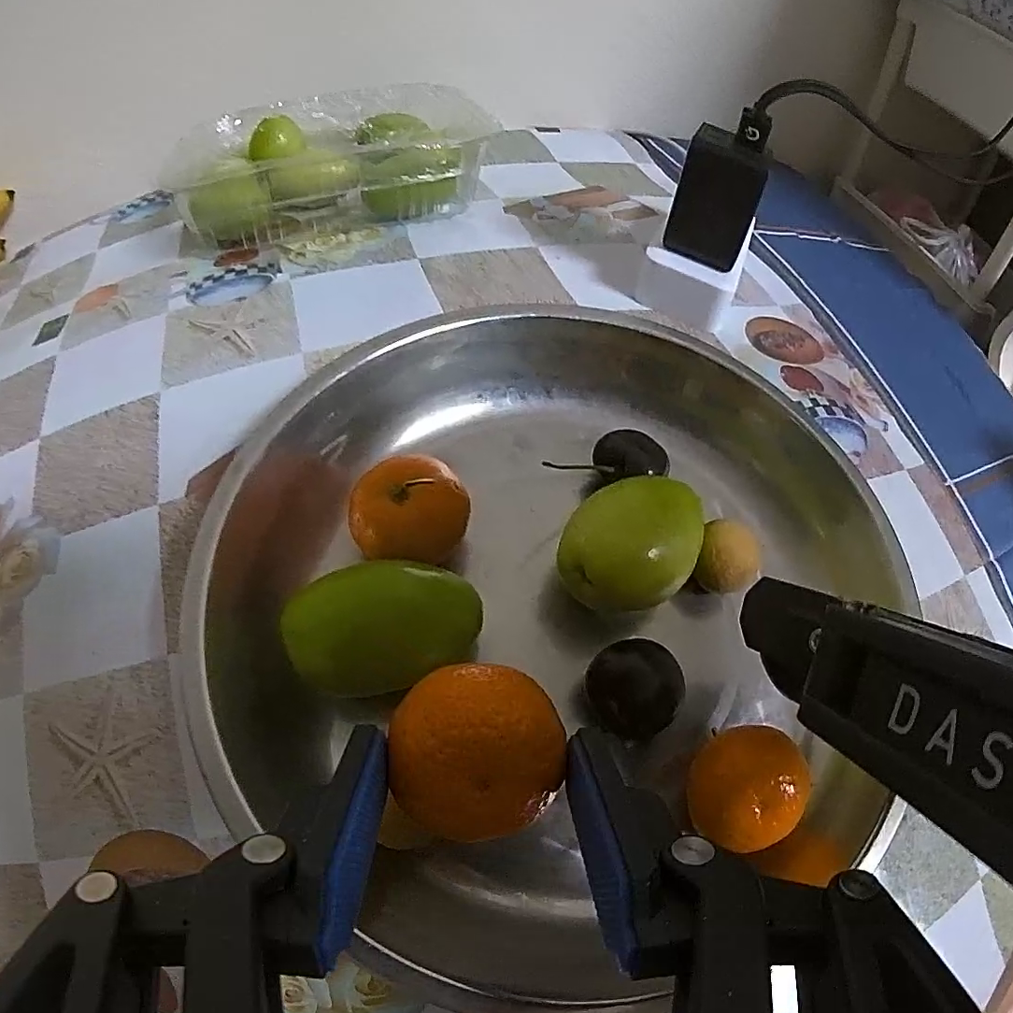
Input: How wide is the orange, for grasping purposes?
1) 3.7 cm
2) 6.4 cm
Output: 1) 3.7 cm
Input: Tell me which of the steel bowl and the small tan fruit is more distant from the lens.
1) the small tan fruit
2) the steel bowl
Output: 2) the steel bowl
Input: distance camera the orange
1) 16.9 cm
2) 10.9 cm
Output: 2) 10.9 cm
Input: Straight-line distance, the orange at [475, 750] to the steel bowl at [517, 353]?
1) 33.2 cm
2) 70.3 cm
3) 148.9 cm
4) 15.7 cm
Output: 4) 15.7 cm
